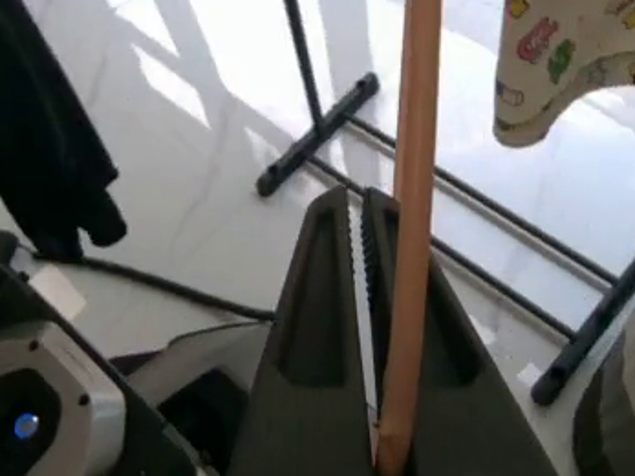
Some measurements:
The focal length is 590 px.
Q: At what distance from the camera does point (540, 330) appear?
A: 118.0cm
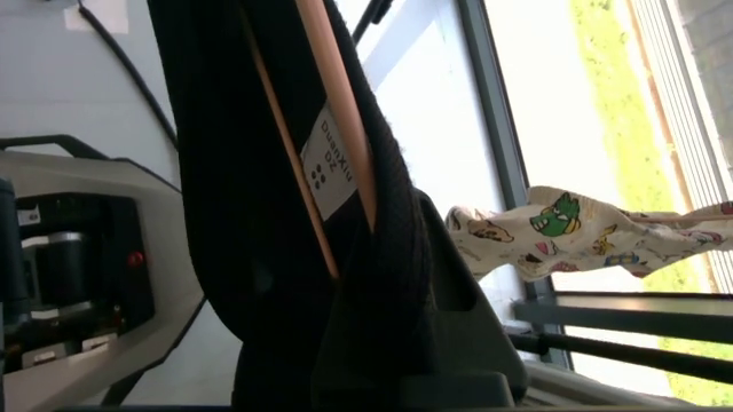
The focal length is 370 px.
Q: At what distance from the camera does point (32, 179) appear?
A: 82.2cm
